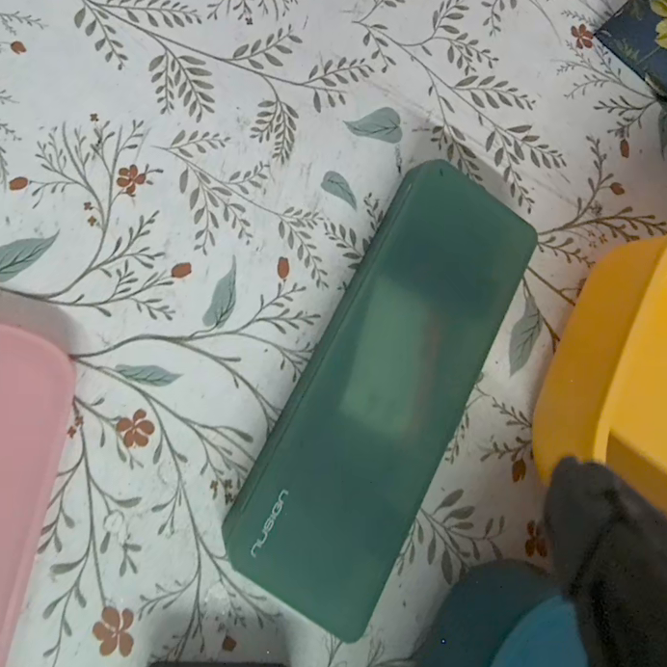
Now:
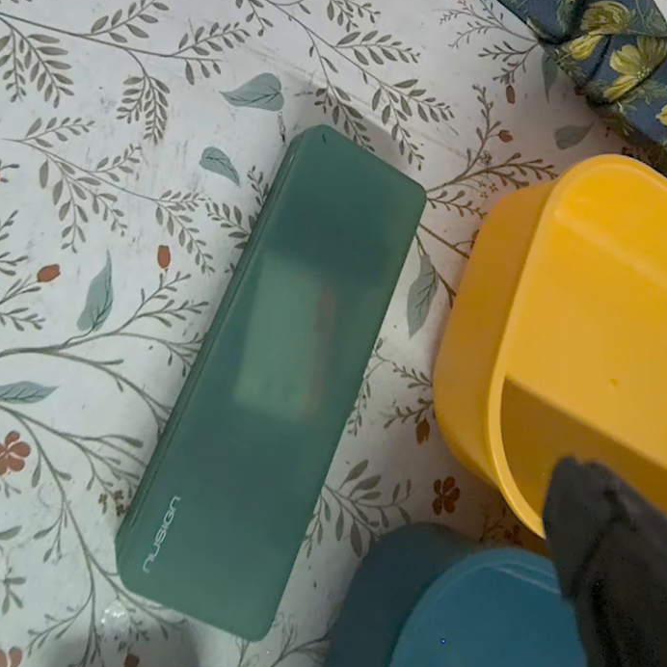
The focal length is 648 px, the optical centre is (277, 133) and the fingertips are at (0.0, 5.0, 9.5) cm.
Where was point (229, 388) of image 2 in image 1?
[336, 398]
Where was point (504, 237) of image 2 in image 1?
[612, 288]
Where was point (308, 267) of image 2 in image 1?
[417, 294]
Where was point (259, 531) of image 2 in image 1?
[357, 538]
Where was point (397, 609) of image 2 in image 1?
[485, 643]
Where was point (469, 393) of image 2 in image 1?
[572, 441]
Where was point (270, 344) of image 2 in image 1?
[376, 363]
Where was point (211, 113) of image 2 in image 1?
[334, 140]
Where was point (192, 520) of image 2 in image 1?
[296, 516]
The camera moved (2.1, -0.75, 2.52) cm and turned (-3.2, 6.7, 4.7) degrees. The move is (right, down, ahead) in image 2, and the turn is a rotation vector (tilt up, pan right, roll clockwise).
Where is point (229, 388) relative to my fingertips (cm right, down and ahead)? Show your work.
In image 1: (336, 398)
Lens distortion: small
Without the rotation = (336, 398) rotated by (3.2, -6.7, -4.7) degrees = (279, 353)
Parallax in x = 279 - 229 = 50 px
Pixels from centre = 279 - 277 = 2 px
Depth = (focal length × move right - pixels from centre × move ahead) / parallax = (648 × 2.1 - 2 × 2.52) / 50 = (1360.8 - 5.04) / 50 = 1355.76 / 50 = 27.1 cm
Right of the camera ≈ -2.0 cm
Down from the camera ≈ 9.9 cm
From the fingertips = (right, down, depth) - fingertips = (-2.0, 9.9, 27.1) - (0.0, 5.0, 9.5) = (-2.0, 4.9, 17.6) cm
Between the fingers? no
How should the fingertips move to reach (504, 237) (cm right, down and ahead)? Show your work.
In image 1: (612, 288)
Lens distortion: small
Without the rotation = (612, 288) rotated by (3.2, -6.7, -4.7) degrees = (527, 220)
Parallax in x = 527 - 504 = 23 px
Pixels from centre = 527 - 277 = 250 px
Depth = (focal length × move right - pixels from centre × move ahead) / parallax = (648 × 2.1 - 250 × 2.52) / 23 = (1360.8 - 630) / 23 = 730.8 / 23 = 31.8 cm
Right of the camera ≈ 11.2 cm
Down from the camera ≈ 4.8 cm
From the fingertips = (right, down, depth) - fingertips = (11.2, 4.8, 31.8) - (0.0, 5.0, 9.5) = (11.2, -0.2, 22.3) cm
Between the fingers? no
